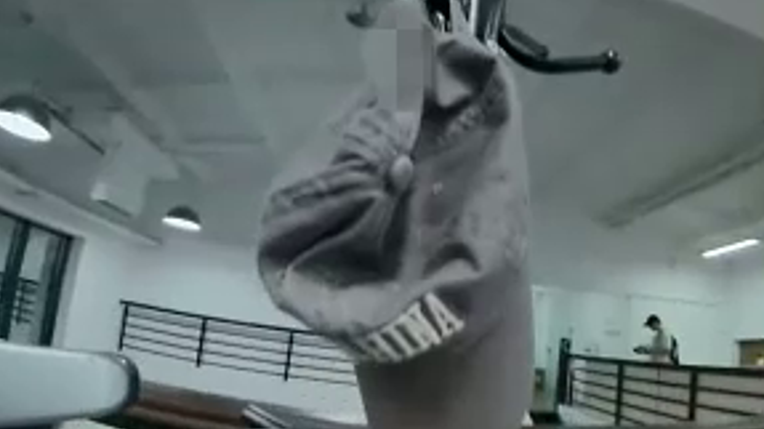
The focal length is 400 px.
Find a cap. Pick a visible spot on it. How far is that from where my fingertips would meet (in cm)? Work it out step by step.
Where the fingertips would meet: pixel (398, 426), depth ≈ 10.7 cm
Cap: pixel (395, 235), depth ≈ 18.4 cm
Ahead = object depth − fingertip depth = 18.4 − 10.7 = 7.7 cm
Right of the fingertips ≈ -0.6 cm
Down from the fingertips ≈ -5.4 cm
Straight-line distance = √(ahead² + right² + down²) = √(7.7² + (-0.6)² + (-5.4)²) = 9.4 cm
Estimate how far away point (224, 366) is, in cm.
523.3
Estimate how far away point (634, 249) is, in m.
5.504
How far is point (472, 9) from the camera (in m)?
0.303
